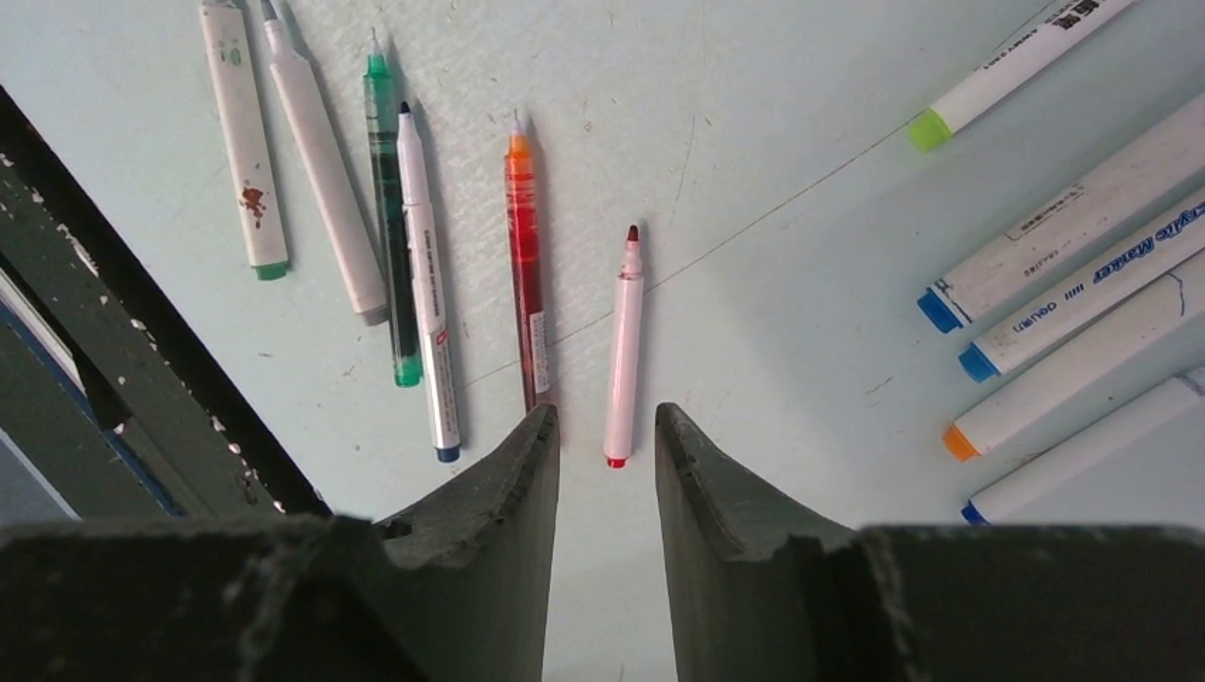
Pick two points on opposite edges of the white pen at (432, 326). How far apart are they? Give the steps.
Physical span ~ 13.2 cm
Edges: (406, 102), (448, 462)
Apparent span = sqrt((448 - 406)**2 + (462 - 102)**2) = 362 px
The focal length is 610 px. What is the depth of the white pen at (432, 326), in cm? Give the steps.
Depth = focal length * physical span / apparent span = 610 * 13.2 / 362 = 22.2 cm
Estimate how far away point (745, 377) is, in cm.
20.8
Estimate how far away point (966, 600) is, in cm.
3.2
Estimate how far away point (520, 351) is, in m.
0.216
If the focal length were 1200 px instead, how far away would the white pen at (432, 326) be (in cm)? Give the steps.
Depth = focal length * physical span / apparent span = 1200 * 13.2 / 362 = 43.8 cm
